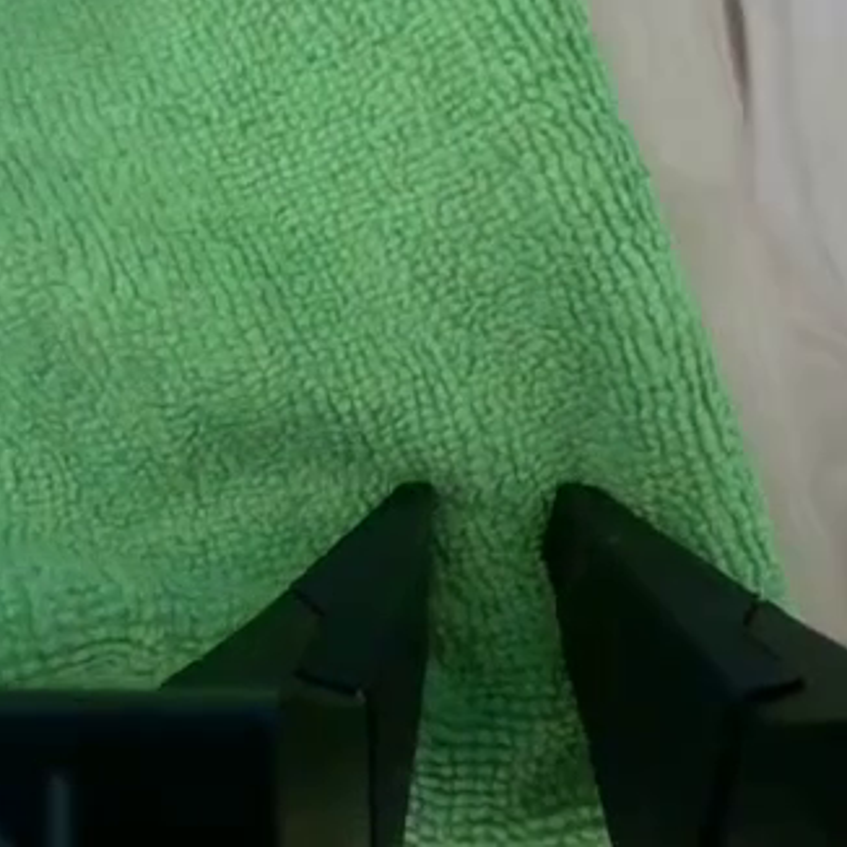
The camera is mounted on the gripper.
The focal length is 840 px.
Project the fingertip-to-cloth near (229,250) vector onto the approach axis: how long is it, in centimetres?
1.1 centimetres
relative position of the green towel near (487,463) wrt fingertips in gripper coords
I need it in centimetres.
0.1 centimetres to the left / 1.0 centimetres up / 0.0 centimetres back
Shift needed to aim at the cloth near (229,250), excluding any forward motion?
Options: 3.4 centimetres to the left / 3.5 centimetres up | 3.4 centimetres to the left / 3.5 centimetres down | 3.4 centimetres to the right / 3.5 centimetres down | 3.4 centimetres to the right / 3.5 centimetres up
3.4 centimetres to the left / 3.5 centimetres up
